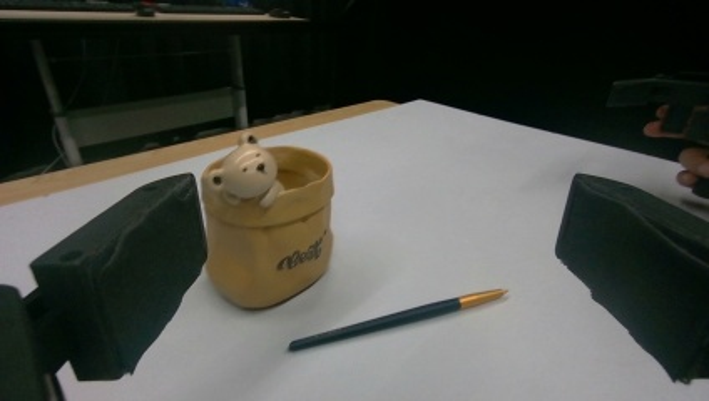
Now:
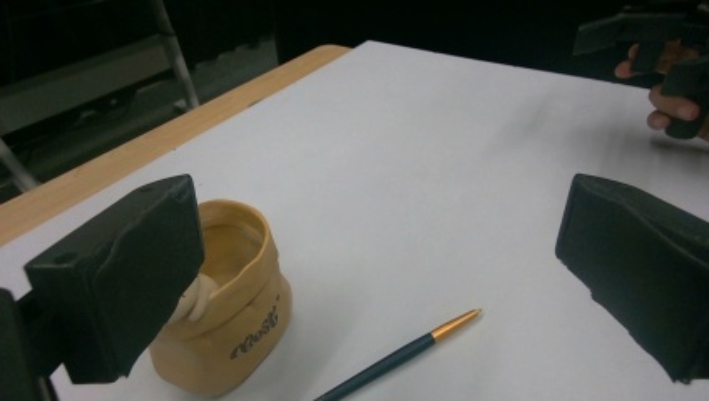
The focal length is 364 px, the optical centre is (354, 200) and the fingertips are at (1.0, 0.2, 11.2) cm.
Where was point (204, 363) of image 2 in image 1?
[256, 264]
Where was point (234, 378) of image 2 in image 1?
[273, 297]
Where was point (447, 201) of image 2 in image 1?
[480, 214]
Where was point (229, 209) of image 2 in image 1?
[298, 155]
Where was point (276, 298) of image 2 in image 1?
[324, 231]
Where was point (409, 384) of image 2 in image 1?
[433, 334]
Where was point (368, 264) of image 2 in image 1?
[403, 245]
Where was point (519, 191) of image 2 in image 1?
[548, 217]
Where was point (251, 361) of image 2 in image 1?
[292, 284]
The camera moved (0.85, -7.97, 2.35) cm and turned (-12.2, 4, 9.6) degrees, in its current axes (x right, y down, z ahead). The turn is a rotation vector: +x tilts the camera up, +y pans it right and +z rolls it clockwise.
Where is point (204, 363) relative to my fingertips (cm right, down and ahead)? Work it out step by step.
Same point in image 1: (256, 264)
Lens distortion: small
Corrected for the turn = (256, 264) rotated by (12.2, -4, -9.6) degrees = (236, 204)
Disparity in y = 204 − 363 = -159 px
Pixels from centre = 204 − 200 = 4 px
Depth = (focal length × move down − pixels from centre × move ahead) ÷ disparity = (364 × (-7.97) − 4 × 2.35) ÷ (-159) = (-2901.08 − 9.4) ÷ (-159) = -2910.48 ÷ (-159) = 18.3 cm
Right of the camera = (x − centre x) × depth ÷ focal length = (204 − 354) × 18.3 ÷ 364 = -7.5 cm
Down from the camera = (y − centre y) × depth ÷ focal length = (363 − 200) × 18.3 ÷ 364 = 8.2 cm
Offset = (right, down, depth) − fingertips = (-7.5, 8.2, 18.3) − (1.0, 0.2, 11.2) = (-8.5, 8.0, 7.1) cm
Between the fingers? no
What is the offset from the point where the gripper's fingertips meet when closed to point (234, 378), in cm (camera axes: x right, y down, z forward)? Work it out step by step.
Same point in image 1: (273, 297)
Lens distortion: small
Corrected for the turn = (273, 297) rotated by (12.2, -4, -9.6) degrees = (260, 232)
Disparity in y = 232 − 378 = -146 px
Pixels from centre = 232 − 200 = 32 px
Depth = (focal length × move down − pixels from centre × move ahead) ÷ disparity = (364 × (-7.97) − 32 × 2.35) ÷ (-146) = (-2901.08 − 75.2) ÷ (-146) = -2976.28 ÷ (-146) = 20.4 cm
Right of the camera = (x − centre x) × depth ÷ focal length = (234 − 354) × 20.4 ÷ 364 = -6.7 cm
Down from the camera = (y − centre y) × depth ÷ focal length = (378 − 200) × 20.4 ÷ 364 = 10.0 cm
Offset = (right, down, depth) − fingertips = (-6.7, 10.0, 20.4) − (1.0, 0.2, 11.2) = (-7.7, 9.8, 9.2) cm
Between the fingers? no
